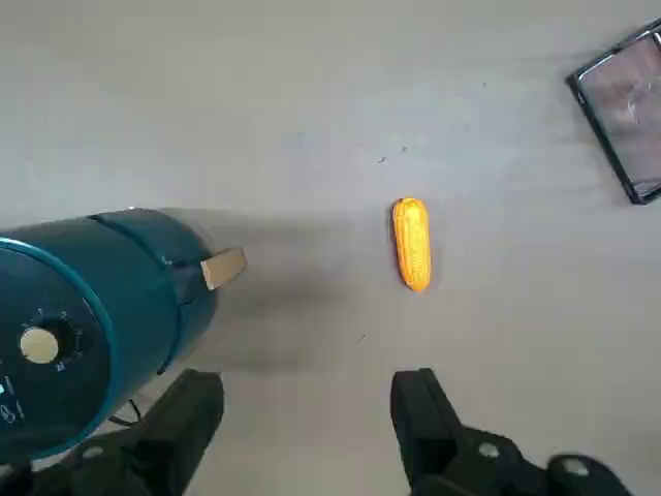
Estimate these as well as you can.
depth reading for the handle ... 20.3 inches.
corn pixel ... (412, 245)
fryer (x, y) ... (88, 321)
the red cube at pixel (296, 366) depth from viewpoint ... No red cube visible.
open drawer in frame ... No.
